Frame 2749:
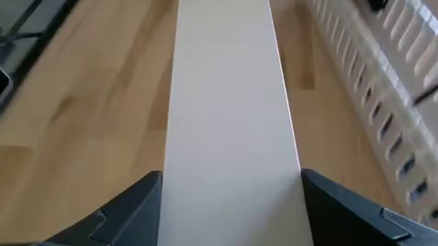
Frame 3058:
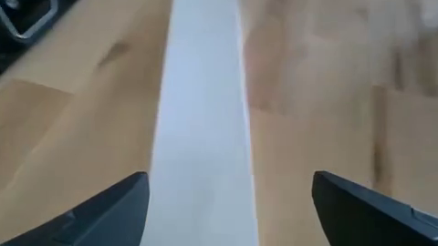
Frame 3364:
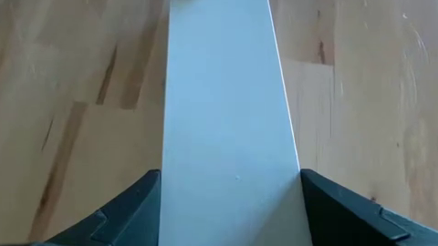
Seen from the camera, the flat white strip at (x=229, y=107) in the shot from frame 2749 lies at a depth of 0.115m.
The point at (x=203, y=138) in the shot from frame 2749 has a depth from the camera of 0.107m.
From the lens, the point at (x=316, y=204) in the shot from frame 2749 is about 0.089m away.
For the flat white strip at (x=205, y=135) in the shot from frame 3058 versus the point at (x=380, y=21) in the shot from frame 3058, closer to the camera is the flat white strip at (x=205, y=135) in the shot from frame 3058.
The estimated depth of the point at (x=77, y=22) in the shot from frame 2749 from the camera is 0.339m.
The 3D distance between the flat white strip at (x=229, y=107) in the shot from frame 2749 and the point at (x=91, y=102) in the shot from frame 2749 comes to 0.183m.
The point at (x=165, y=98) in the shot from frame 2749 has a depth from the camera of 0.249m.
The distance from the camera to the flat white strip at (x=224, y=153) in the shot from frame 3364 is 0.102m.
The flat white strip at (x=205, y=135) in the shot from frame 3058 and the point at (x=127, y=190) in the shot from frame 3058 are 0.080m apart.
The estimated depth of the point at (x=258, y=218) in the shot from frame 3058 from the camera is 0.138m.
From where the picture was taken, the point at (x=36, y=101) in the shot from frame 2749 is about 0.263m away.
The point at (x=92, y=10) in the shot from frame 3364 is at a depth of 0.224m.
